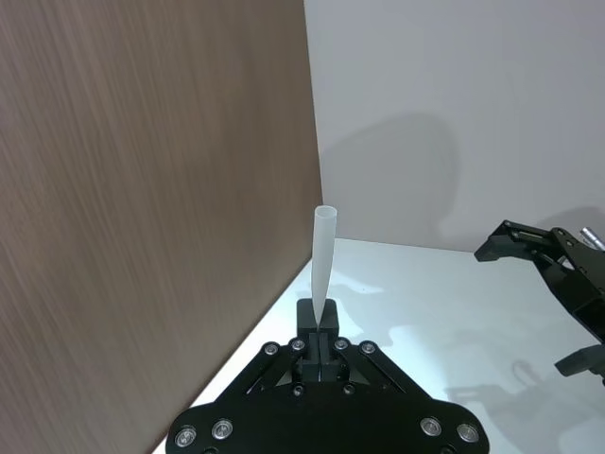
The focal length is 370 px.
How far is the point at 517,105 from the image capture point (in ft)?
1.86

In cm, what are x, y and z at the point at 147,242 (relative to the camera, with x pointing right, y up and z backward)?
(-15.8, -1.4, -38.2)

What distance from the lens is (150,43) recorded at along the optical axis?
1.177 feet

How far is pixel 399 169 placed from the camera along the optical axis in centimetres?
69.3

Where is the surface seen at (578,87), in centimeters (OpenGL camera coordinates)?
(39.5, 20.2, -52.6)

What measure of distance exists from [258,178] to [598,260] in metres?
0.42

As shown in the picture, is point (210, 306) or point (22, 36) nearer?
point (22, 36)

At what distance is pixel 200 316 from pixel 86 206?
209mm

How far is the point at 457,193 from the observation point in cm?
67.2

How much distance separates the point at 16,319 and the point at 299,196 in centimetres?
48.4

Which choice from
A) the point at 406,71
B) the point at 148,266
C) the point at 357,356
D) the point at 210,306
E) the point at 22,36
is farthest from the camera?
the point at 406,71

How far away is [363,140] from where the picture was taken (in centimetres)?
69.3

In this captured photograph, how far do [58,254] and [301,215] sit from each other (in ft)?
1.50

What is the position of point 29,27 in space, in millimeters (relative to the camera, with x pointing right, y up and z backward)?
(-196, 145, -266)

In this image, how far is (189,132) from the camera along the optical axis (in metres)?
0.42

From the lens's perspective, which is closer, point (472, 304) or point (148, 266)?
point (148, 266)

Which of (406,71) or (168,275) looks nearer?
(168,275)

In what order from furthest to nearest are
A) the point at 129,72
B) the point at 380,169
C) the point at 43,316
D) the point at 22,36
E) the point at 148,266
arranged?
the point at 380,169
the point at 148,266
the point at 129,72
the point at 43,316
the point at 22,36

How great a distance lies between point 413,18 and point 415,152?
0.21 metres

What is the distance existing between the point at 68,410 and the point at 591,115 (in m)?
0.73

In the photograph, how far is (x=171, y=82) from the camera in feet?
1.27

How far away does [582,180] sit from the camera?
581mm

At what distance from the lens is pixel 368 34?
0.60m
